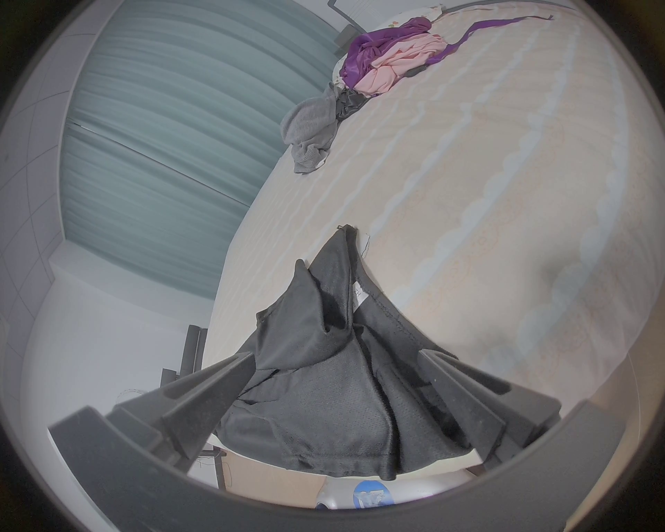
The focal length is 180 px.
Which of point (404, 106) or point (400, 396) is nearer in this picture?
point (400, 396)

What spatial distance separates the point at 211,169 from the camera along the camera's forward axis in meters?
1.267

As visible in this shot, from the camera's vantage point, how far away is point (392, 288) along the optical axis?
0.463ft

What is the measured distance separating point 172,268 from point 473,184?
2699 mm

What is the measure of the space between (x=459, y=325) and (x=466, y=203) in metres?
0.089

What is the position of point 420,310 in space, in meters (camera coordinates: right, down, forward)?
(0.062, 0.031, 0.116)

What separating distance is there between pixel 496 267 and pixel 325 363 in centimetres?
14.7

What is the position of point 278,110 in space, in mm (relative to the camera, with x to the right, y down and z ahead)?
(-423, -1222, 1105)

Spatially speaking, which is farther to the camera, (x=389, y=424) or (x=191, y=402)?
(x=389, y=424)

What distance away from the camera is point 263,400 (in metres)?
0.202

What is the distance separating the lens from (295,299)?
0.702 feet

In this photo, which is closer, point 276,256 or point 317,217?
point 317,217

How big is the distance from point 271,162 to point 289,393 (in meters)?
1.675

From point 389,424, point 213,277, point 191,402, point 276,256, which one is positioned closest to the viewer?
point 191,402

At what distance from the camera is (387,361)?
10.8 cm

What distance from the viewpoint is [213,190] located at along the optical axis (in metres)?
1.392

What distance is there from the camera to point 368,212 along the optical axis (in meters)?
0.197

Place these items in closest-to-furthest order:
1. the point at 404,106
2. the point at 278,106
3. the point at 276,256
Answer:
the point at 404,106 → the point at 276,256 → the point at 278,106

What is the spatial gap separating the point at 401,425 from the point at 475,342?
0.065 metres

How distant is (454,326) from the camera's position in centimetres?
9.4

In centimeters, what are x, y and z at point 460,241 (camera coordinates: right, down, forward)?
(8.9, -1.7, 10.8)

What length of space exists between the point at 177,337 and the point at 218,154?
237.6 centimetres

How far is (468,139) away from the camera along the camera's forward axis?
120 mm
